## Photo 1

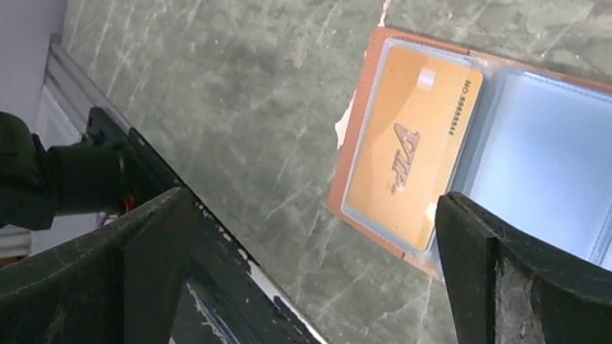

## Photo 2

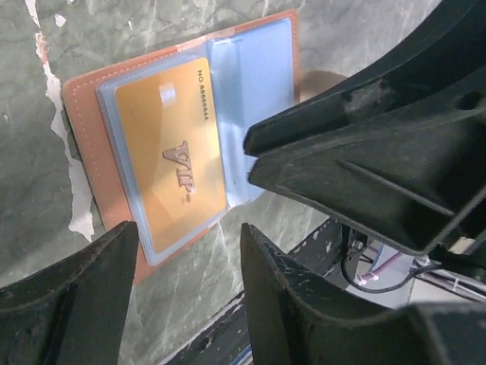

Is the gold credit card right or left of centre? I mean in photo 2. left
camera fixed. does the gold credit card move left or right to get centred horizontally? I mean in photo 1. left
